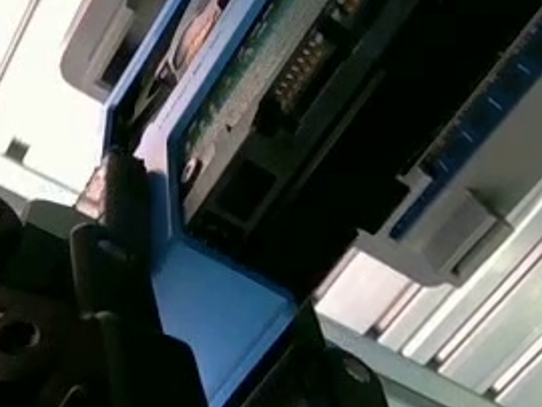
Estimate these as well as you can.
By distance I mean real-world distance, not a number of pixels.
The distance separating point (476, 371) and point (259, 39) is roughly 33 cm.
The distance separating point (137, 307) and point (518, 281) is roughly 34 cm.
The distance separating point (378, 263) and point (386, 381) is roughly 7 cm.
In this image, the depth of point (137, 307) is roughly 10 cm.
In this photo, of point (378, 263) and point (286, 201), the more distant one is point (378, 263).
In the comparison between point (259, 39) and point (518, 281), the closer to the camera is point (259, 39).
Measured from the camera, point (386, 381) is 42 cm away.
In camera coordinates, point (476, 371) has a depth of 43 cm.
